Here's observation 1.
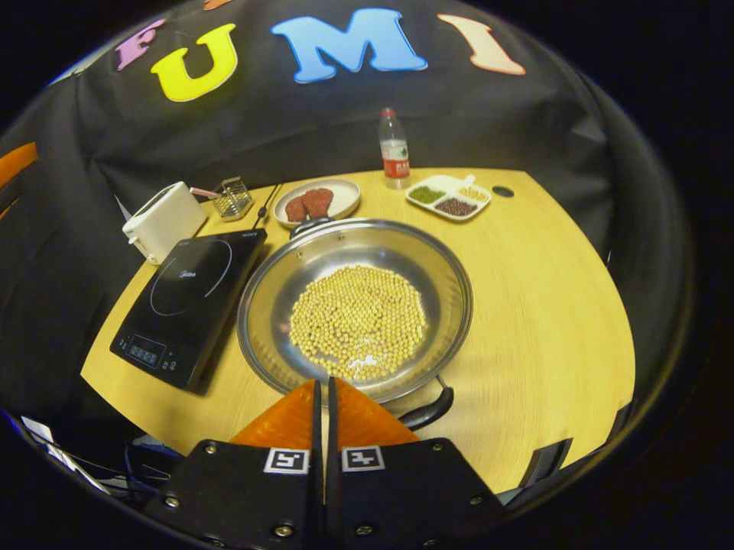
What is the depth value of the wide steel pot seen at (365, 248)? 0.353 m
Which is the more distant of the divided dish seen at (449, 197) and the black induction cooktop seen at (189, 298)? the divided dish
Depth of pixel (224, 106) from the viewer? 0.440 m
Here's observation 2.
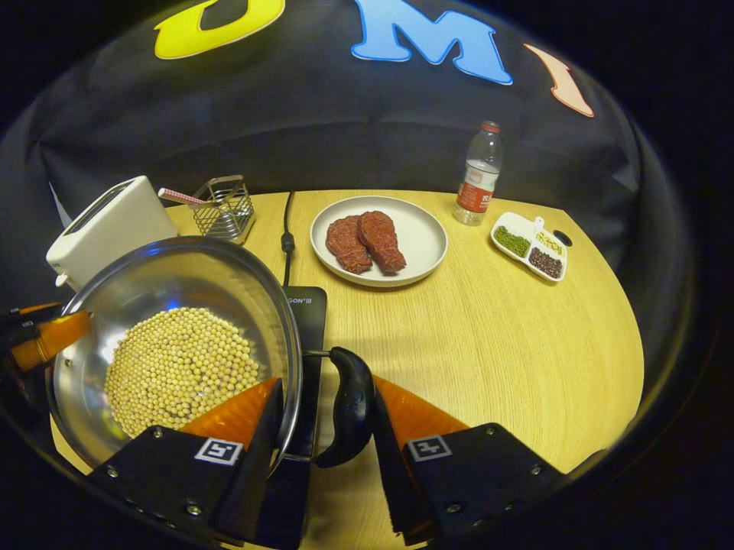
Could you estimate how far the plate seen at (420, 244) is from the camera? 0.382 m
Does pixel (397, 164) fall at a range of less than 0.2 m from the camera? no
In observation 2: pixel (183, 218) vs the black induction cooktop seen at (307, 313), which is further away pixel (183, 218)
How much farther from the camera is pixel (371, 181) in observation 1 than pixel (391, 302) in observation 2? 0.307 m
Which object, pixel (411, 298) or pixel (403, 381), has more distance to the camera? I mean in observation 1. pixel (411, 298)
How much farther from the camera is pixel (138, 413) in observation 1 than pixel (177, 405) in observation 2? 0.071 m
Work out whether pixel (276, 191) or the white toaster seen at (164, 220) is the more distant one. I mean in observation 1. pixel (276, 191)
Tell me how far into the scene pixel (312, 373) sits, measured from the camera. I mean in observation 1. 0.256 m
